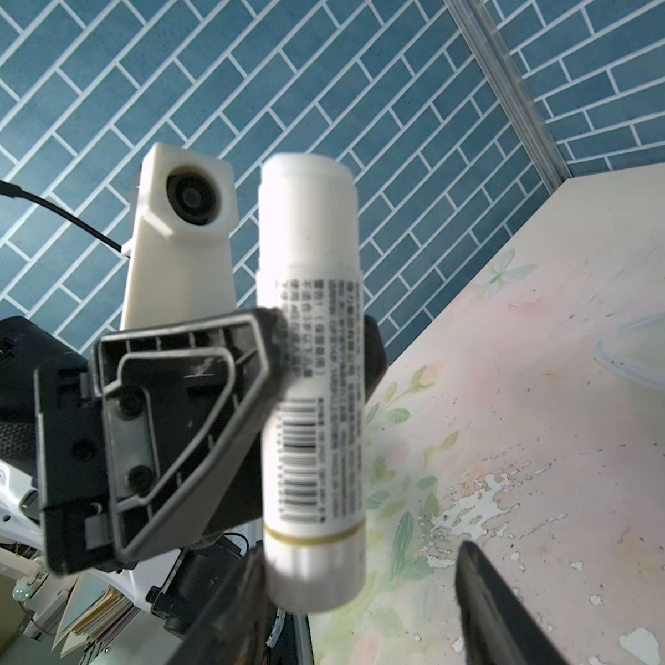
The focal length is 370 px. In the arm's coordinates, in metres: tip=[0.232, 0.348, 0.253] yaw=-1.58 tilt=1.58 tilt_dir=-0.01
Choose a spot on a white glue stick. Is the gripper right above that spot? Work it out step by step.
White glue stick: pixel (308, 280)
Going straight down, the gripper lands at: (352, 562)
Error right in the picture ≈ 0.035 m (measured parallel to the ground, though from here the point appears left of the landing spot)
Error up in the picture ≈ 0.010 m
Picture right, in the arm's axes = (cos(yaw), sin(yaw)) = (cos(-1.58), sin(-1.58)) = (-0.009, -1.000)
Picture up, in the arm's axes = (-sin(yaw), cos(yaw)) = (1.000, -0.009)
Move = error right × picture right + error up × picture up = 0.035 × (-0.009, -1.000) + 0.010 × (1.000, -0.009) = (0.010, -0.035) m
Goal = tip + move = (0.232, 0.348) + (0.010, -0.035) = (0.242, 0.313) m
Length of the move = √(0.010² + (-0.035)²) = 0.036 m
Lined up (within 0.02 m)? 0.036 ≥ 0.02, so no
